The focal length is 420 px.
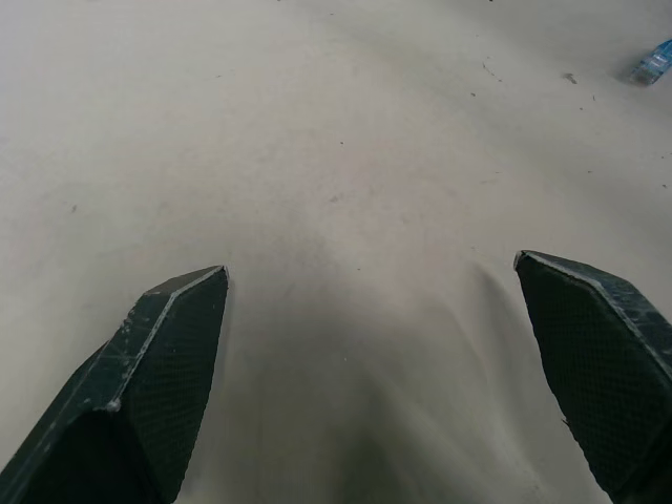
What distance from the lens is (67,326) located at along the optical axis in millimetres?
103

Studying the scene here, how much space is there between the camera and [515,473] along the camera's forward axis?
8.9 centimetres

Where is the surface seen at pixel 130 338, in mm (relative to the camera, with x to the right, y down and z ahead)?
(-33, 14, 65)

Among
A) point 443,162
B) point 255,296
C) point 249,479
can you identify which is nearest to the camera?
point 249,479

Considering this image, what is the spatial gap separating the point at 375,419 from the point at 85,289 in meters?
0.083

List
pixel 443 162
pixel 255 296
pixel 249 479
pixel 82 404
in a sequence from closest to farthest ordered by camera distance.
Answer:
pixel 82 404 < pixel 249 479 < pixel 255 296 < pixel 443 162

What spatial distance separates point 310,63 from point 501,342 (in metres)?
0.146

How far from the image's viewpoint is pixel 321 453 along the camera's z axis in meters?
0.091

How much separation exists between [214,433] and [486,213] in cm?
10.1

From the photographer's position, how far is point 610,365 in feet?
0.220

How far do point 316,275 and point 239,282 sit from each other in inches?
0.84

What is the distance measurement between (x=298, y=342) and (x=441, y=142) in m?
0.095

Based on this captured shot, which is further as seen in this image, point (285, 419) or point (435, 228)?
point (435, 228)

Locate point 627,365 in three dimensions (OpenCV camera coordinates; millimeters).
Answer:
(45, 17, 63)

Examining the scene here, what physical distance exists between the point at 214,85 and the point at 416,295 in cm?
12.5

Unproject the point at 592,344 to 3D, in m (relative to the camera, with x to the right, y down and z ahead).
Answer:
(0.045, 0.016, 0.071)

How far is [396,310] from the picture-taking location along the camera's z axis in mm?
112

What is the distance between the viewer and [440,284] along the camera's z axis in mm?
117

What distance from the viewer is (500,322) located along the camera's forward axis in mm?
110

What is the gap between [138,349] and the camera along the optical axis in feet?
0.207

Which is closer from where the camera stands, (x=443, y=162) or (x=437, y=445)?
(x=437, y=445)

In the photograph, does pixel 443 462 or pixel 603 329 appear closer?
pixel 603 329

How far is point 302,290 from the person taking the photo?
0.114 m
